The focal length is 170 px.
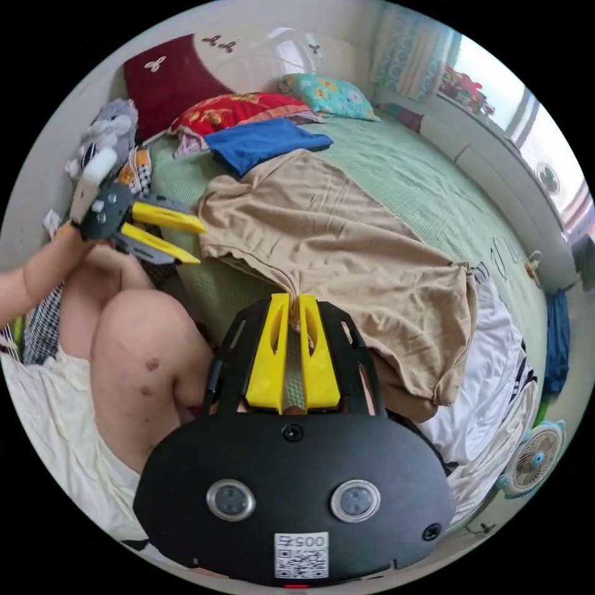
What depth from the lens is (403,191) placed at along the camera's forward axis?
317mm

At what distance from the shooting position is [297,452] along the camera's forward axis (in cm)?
3.9

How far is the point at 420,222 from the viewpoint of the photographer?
28.6cm

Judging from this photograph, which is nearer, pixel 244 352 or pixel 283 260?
pixel 244 352

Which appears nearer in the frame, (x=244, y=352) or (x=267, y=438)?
(x=267, y=438)

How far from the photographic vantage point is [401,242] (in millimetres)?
232

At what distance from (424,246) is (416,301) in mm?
101

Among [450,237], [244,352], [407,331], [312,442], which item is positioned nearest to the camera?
[312,442]

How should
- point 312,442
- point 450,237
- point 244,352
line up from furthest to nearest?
point 450,237 → point 244,352 → point 312,442

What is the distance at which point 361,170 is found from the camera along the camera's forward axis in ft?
1.07

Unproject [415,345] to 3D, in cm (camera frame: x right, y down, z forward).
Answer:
(13.9, 5.3, 17.6)

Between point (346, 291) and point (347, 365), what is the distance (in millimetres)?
158

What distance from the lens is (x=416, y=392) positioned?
141 mm

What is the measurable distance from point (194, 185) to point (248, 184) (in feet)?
0.49

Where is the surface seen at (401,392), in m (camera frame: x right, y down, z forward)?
(0.111, 0.099, 0.154)

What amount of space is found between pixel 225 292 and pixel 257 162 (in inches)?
10.49

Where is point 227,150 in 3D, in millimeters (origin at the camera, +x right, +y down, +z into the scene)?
(-153, -321, 271)

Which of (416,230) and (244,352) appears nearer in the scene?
(244,352)

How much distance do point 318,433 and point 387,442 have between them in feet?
0.07

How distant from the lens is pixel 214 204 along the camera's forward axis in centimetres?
24.8

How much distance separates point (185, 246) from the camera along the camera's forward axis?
0.843 feet

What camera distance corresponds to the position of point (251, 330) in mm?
87

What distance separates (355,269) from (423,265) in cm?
12.2
